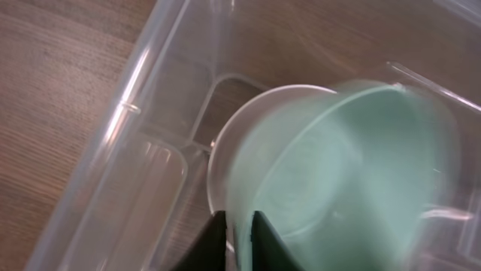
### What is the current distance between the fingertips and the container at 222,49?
about 16 centimetres

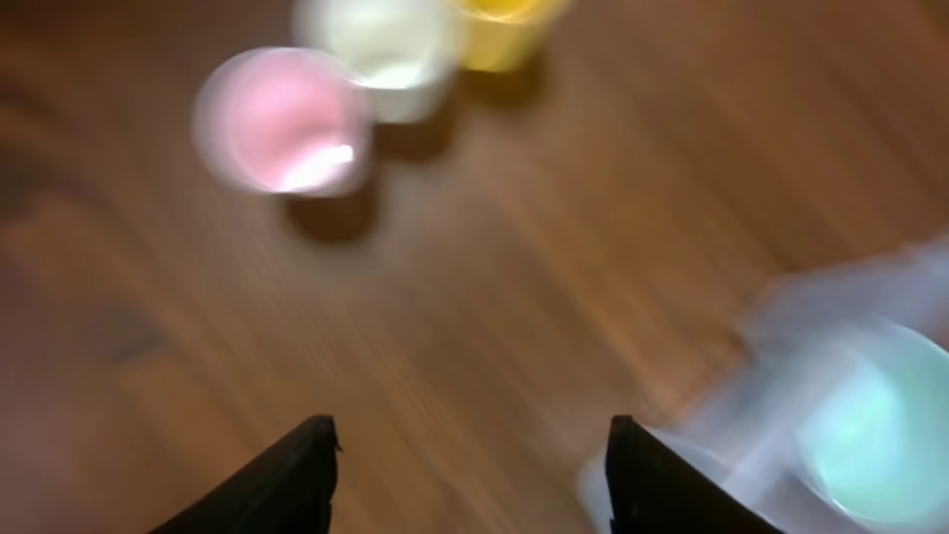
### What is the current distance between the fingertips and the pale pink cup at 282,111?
about 27 centimetres

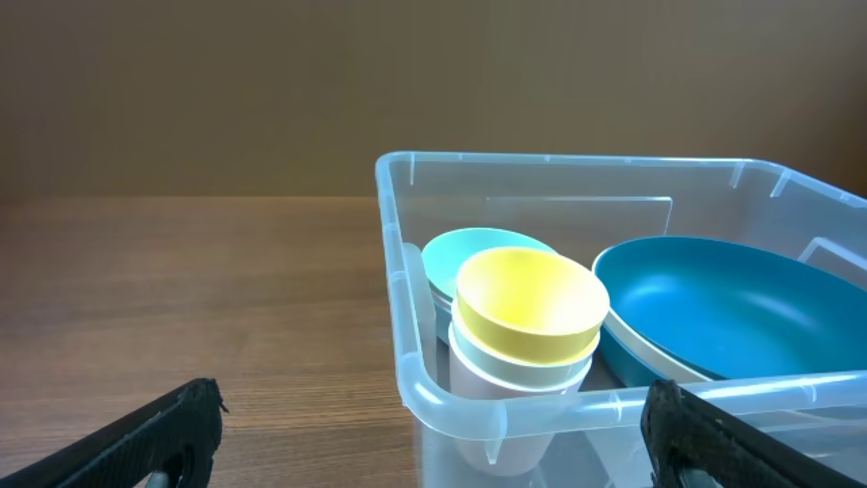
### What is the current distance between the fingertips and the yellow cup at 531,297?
about 15 centimetres

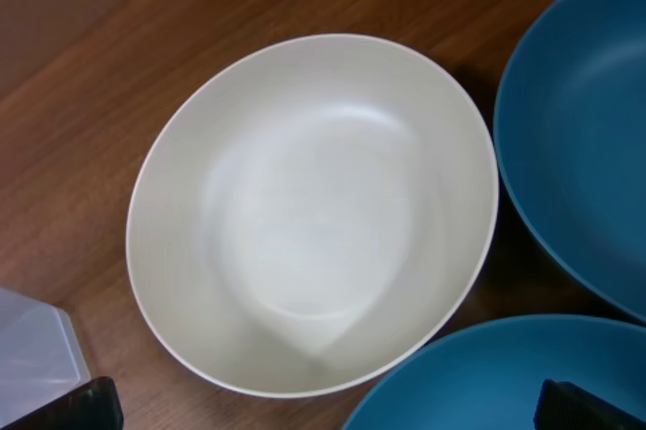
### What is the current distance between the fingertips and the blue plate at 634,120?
about 24 centimetres

